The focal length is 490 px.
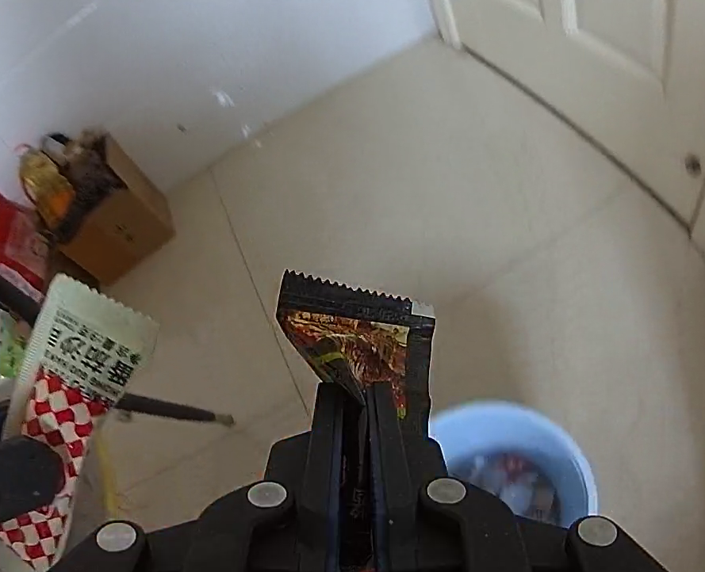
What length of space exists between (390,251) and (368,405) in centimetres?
94.5

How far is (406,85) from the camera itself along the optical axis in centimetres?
129.9

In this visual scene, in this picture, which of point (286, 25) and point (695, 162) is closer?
point (695, 162)

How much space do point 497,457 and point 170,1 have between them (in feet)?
3.982

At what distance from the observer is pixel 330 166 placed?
4.018 ft

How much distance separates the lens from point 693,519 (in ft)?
1.957

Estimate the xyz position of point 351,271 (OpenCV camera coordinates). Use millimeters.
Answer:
(-2, -31, 1046)

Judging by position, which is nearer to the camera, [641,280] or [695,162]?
[695,162]

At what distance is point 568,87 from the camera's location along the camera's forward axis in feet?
3.165

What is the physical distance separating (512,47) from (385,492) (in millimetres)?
1234

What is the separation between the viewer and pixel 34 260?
3.696 feet

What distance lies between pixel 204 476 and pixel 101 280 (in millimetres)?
677

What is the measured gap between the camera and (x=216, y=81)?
4.030 feet

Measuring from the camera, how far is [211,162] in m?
1.408

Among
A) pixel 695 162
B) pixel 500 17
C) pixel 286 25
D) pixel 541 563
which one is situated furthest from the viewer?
pixel 286 25

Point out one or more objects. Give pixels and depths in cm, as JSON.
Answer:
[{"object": "bin", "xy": [542, 448], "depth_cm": 59.9}, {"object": "cardboard box", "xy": [122, 218], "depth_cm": 115.0}, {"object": "dark snack wrapper", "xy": [360, 341], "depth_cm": 11.5}]

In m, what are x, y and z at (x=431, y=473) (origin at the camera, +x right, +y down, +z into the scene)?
(0.014, 0.034, 0.085)

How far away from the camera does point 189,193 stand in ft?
4.467
